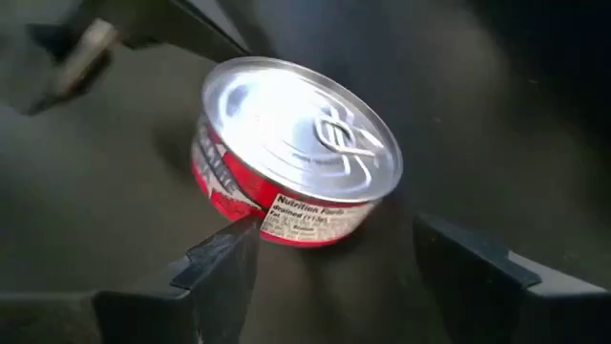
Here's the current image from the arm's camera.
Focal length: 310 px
Prompt: Which has the larger distance to the camera, point column 131, row 127 or the tin @ column 297, row 152? Reply in plain English.
Response: Point column 131, row 127 is more distant.

Prompt: From where this photo was taken, how far away is point column 565, row 33? (in cm) Reply in plain English.
Response: Point column 565, row 33 sits about 17.8cm away.

Prompt: Which of point column 406, row 23 or point column 82, row 325 is the shorter distance from the camera? Reply in plain English.
Response: Point column 82, row 325 is nearer.

Prompt: I want to know how far point column 250, row 229 is from the camera. (in cm) Reply in plain English.
Response: Roughly 9.2cm from the viewpoint.

Prompt: Does the gap between the lens and point column 192, row 39 exceed 6.3cm? Write 1 for yes and 0 for no.
Response: 1

Prompt: Could you work out the distance between the tin @ column 297, row 152 and point column 565, row 33? (in cm) Reply in plain English.
Response: approx 17.8cm

Prompt: Give me the range from the camera to point column 446, row 139. (in cm) Reply in plain English.
Response: 16.9cm or so.

